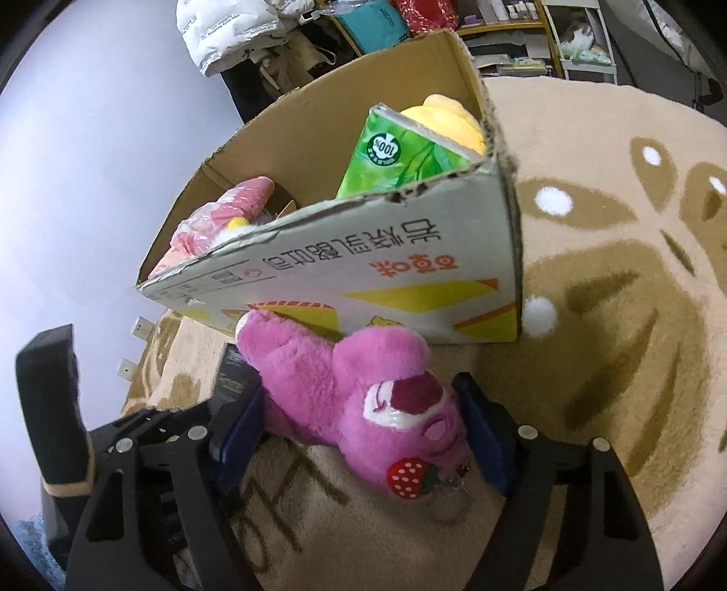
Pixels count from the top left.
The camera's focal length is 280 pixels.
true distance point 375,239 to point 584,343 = 116 millimeters
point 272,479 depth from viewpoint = 156 millimeters
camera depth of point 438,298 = 94 millimeters
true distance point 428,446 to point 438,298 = 51 millimeters
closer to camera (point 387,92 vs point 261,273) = Point 261,273
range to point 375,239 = 68 millimeters
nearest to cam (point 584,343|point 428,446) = Point 428,446
